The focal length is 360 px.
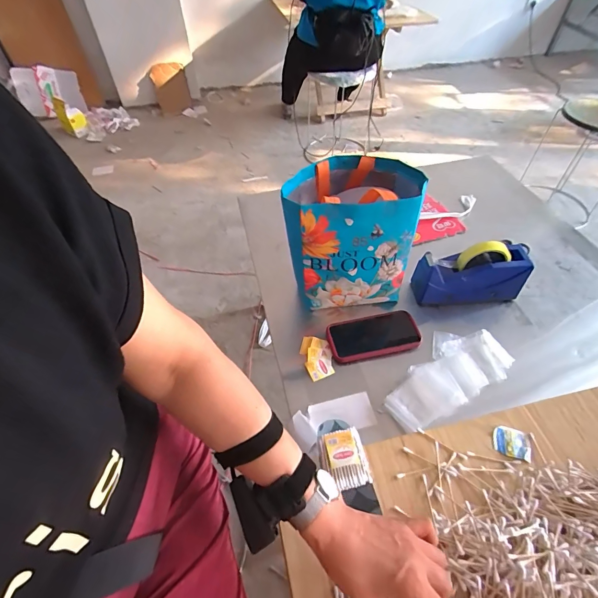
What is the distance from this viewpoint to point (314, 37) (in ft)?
5.296

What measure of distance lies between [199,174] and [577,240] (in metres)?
1.761

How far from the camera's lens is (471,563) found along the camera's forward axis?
40.4cm

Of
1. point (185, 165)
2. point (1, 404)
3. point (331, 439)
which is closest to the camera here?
point (1, 404)

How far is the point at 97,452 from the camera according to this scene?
0.231 m

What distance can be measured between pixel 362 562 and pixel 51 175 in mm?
394

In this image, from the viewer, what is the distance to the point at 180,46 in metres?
2.325

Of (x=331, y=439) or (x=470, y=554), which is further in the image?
(x=331, y=439)

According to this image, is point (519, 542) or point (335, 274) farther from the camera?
point (335, 274)

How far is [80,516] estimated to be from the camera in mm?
231

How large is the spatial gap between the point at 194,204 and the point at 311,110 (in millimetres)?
1136

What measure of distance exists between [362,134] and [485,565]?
2286mm

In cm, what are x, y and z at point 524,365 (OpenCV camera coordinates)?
(44.3, 13.0, 70.7)

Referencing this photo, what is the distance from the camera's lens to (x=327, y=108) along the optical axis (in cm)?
227.1

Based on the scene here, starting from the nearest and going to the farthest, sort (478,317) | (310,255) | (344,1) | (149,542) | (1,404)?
(1,404)
(149,542)
(310,255)
(478,317)
(344,1)

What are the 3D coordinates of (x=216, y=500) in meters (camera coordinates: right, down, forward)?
(-0.097, 0.239, 0.426)

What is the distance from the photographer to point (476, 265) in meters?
0.712

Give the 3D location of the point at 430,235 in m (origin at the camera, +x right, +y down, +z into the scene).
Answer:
(0.330, -0.158, 0.901)

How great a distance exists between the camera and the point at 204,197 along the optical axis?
1.823 meters

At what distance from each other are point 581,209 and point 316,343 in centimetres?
181.6

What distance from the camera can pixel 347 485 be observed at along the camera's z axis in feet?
1.531

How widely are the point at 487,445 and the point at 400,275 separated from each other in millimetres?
321

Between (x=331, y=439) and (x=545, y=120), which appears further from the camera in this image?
(x=545, y=120)
